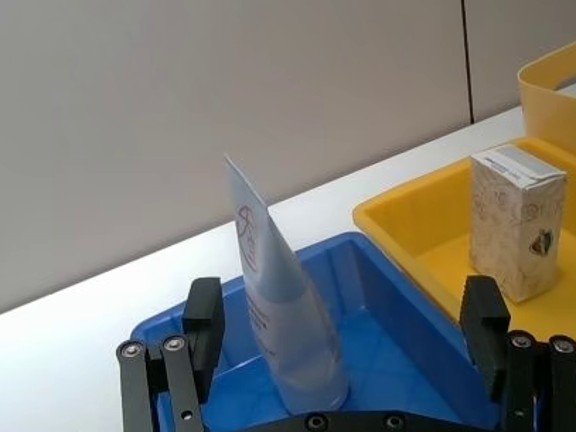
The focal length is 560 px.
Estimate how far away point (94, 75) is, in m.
0.441
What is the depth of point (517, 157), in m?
0.358
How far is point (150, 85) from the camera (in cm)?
46.4
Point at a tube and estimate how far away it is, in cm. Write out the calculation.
Location: (283, 313)
Endpoints: (247, 298), (305, 273)
Span in the image = √((305 − 247)² + (298 − 273)²) = 63 px
True span ≈ 3.2 cm
Depth = focal length × true span / span in the image = 560 × 3.2 / 63 = 28.4 cm
